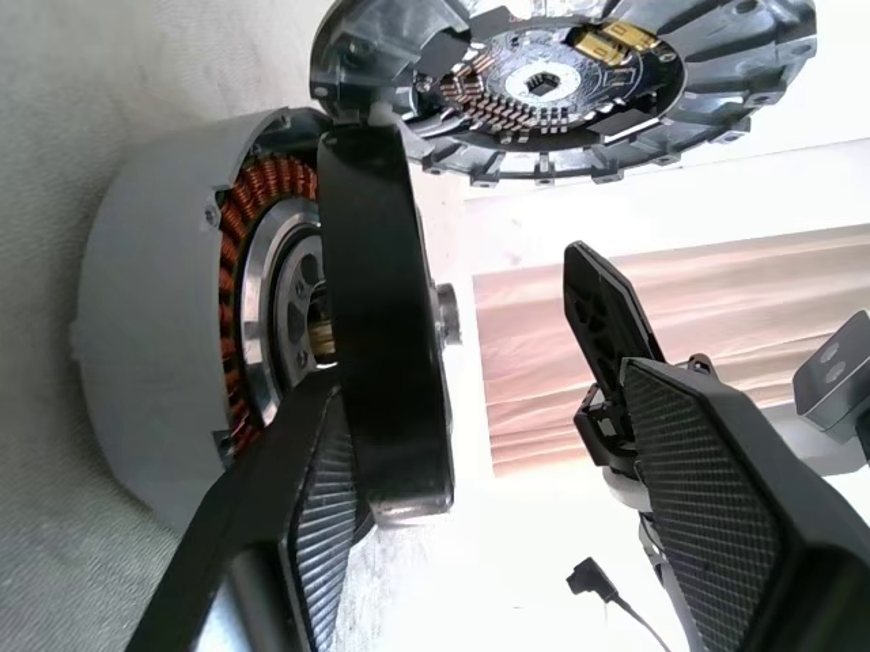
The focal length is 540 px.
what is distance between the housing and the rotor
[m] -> 0.035
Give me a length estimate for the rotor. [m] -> 0.065
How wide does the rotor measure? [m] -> 0.015
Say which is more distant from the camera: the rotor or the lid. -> lid
